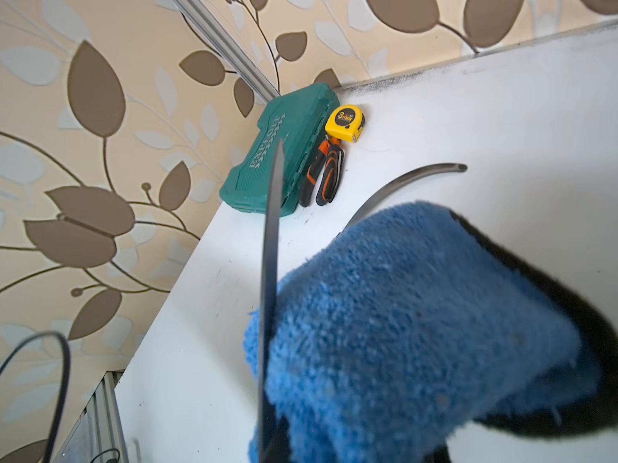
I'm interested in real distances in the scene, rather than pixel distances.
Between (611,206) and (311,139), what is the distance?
14.53 inches

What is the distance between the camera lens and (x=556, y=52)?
264 millimetres

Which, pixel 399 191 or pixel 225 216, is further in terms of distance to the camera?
pixel 225 216

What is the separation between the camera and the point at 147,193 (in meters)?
0.610

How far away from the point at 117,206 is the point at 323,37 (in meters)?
0.523

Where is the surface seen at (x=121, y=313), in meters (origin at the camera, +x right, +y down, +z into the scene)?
(-0.414, 0.170, 0.625)

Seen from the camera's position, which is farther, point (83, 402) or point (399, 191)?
point (83, 402)

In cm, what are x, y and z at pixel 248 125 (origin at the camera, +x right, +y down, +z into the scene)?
(-15.7, -26.8, 71.6)

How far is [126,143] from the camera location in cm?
57.1

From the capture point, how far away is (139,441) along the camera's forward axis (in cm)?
44.7

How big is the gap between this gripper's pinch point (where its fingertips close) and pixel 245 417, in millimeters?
297

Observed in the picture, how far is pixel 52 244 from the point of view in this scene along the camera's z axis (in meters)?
0.538

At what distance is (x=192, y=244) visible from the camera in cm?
68.8

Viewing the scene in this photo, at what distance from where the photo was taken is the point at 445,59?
38.1 cm

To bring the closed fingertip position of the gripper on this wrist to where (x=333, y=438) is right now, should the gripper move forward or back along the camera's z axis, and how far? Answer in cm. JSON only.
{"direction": "back", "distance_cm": 3.4}

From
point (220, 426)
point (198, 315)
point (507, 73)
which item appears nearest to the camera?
point (507, 73)

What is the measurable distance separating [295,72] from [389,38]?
253 millimetres

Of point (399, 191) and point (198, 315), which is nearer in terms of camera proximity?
point (399, 191)

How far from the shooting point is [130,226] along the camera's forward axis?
602mm

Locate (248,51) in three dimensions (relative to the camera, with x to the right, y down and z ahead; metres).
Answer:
(-0.137, -0.394, 0.616)

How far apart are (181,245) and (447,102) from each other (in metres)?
0.633

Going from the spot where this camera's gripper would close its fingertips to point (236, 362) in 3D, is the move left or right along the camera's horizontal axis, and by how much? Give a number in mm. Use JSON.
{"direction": "left", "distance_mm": 110}

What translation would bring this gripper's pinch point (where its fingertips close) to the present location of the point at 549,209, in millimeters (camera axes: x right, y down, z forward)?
(203, -67, 114)

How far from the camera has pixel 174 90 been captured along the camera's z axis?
0.600m

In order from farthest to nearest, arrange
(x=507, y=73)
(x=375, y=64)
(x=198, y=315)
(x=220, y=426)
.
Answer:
(x=198, y=315) > (x=375, y=64) > (x=220, y=426) > (x=507, y=73)

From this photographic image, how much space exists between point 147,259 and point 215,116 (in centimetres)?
35.5

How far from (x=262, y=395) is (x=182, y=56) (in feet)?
2.334
